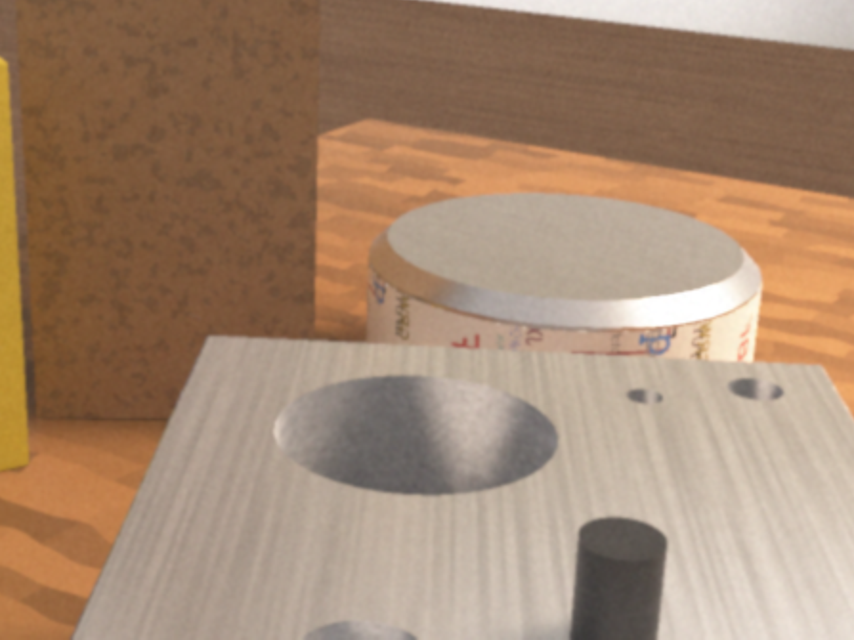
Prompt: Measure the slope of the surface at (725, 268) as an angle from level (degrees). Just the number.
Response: 1

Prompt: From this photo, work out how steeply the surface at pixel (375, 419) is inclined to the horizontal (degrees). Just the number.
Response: 90

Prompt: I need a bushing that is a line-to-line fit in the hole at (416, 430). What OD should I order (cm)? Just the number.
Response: 4

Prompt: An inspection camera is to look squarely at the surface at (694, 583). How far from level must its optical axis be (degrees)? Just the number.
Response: 90

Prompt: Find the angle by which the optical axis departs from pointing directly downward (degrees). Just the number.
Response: 70

